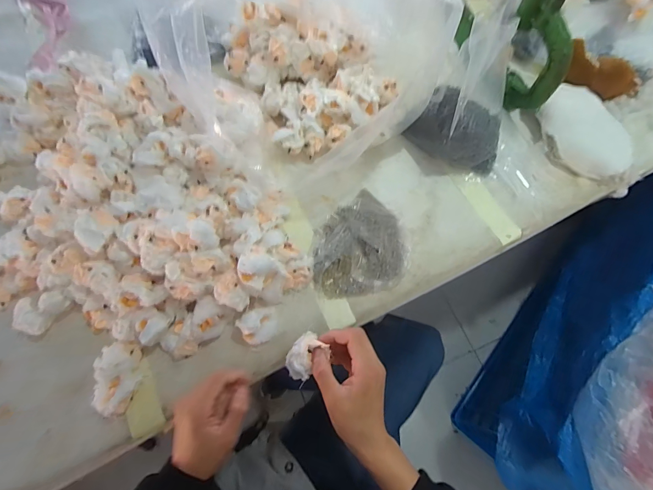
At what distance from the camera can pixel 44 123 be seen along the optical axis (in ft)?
1.98

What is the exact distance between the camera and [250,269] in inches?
18.43

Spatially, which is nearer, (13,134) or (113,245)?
(113,245)

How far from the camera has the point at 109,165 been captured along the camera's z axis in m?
0.53

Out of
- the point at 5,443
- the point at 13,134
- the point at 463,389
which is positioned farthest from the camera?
the point at 463,389

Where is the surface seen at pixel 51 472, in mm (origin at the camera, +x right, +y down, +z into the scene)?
(-368, 304, 460)

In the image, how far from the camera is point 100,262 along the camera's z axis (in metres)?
0.49

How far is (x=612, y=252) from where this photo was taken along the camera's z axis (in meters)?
0.89

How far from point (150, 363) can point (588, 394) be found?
0.76 m

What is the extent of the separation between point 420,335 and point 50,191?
680mm

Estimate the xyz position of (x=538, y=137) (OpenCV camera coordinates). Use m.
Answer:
(0.398, -0.203, 0.647)

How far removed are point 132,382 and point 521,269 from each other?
1.23 m

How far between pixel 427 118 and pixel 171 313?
0.52 meters

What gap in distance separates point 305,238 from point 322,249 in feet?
0.18

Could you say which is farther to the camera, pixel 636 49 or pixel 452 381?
pixel 452 381

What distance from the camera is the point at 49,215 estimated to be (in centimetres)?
49.6

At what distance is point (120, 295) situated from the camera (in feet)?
1.53

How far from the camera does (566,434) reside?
2.087 feet

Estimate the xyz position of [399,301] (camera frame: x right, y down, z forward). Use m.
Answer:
(0.116, 0.090, 0.548)

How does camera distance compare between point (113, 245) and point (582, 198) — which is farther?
point (582, 198)

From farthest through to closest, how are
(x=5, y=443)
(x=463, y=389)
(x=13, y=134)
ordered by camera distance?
(x=463, y=389)
(x=13, y=134)
(x=5, y=443)

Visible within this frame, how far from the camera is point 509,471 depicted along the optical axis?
0.73 m

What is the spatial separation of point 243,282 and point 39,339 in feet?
1.08
